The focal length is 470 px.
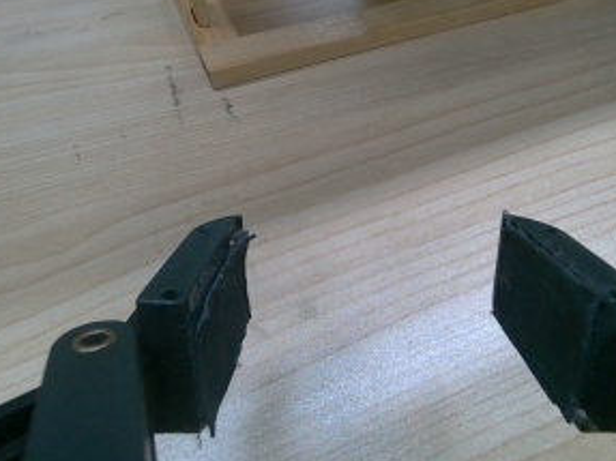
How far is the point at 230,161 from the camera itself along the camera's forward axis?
18.3 centimetres

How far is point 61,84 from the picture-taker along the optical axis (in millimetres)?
211

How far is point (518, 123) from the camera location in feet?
0.631

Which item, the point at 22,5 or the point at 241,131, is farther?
the point at 22,5

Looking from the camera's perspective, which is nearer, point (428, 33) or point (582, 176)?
point (582, 176)

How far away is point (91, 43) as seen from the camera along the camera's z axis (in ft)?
0.749

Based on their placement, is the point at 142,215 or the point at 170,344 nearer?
the point at 170,344

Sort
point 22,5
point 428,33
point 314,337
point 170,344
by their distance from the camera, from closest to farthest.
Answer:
1. point 170,344
2. point 314,337
3. point 428,33
4. point 22,5

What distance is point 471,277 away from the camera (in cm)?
15.2

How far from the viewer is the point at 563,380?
7.6cm

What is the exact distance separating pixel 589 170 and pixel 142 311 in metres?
0.176

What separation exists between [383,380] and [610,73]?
183mm

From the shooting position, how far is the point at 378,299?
149 millimetres

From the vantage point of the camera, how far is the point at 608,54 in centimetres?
21.8

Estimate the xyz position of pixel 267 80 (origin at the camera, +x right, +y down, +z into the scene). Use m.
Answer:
(-0.018, -0.068, 0.210)

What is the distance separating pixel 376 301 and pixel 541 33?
0.573ft

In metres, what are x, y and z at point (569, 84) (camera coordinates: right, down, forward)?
(0.119, -0.066, 0.206)

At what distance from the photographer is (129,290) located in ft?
0.501

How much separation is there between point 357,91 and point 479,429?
0.143 metres

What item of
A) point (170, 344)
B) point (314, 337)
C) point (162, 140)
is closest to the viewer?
point (170, 344)

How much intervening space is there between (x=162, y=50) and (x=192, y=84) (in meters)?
0.031

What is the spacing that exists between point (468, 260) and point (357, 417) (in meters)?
0.064

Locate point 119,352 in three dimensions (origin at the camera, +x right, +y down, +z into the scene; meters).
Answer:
(-0.026, 0.017, 0.064)
